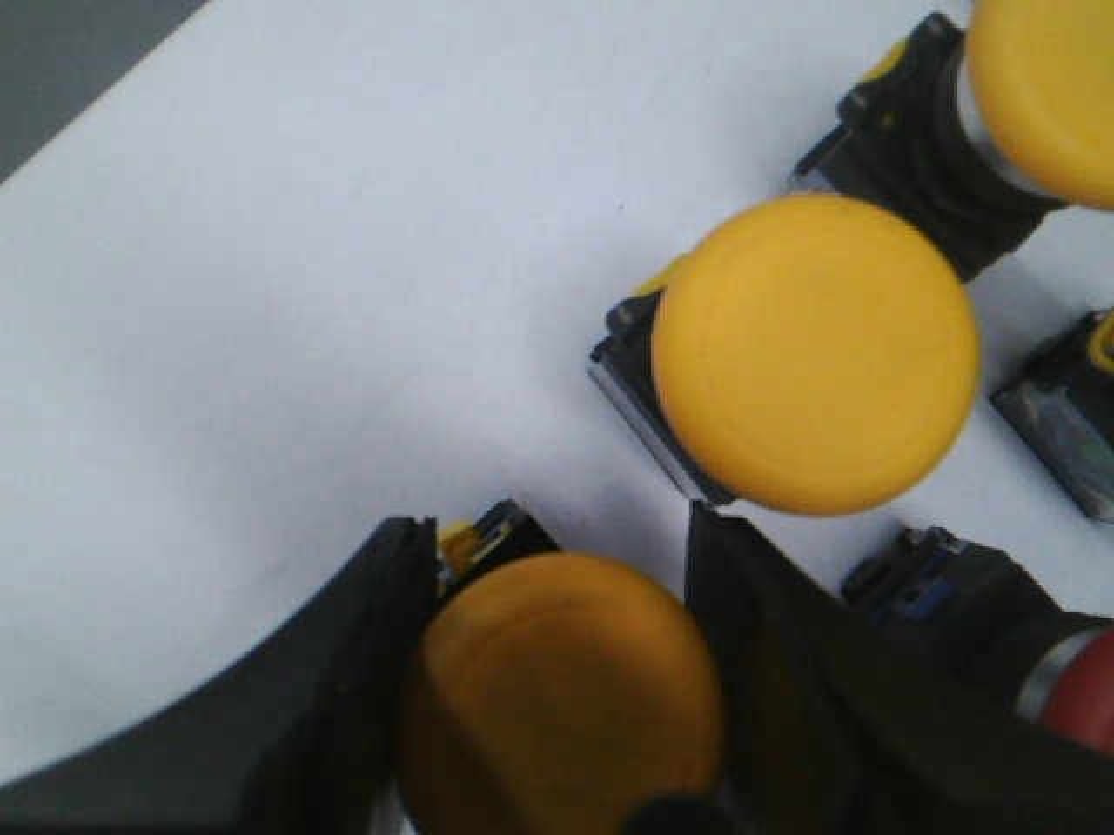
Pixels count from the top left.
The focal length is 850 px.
Input: In the camera's image, would moving the yellow cap at (818, 331) straight to the right head it toward the yellow button at (563, 703)?
Output: no
Input: A curtain drawn sideways across the camera's view hides the yellow cap at (818, 331) sooner than the yellow button at (563, 703). Was it drawn from the left or right?
Output: right
Input: If the image is revealed gradually from the bottom up, which of the yellow cap at (818, 331) or the yellow button at (563, 703) appears last?
Output: the yellow cap
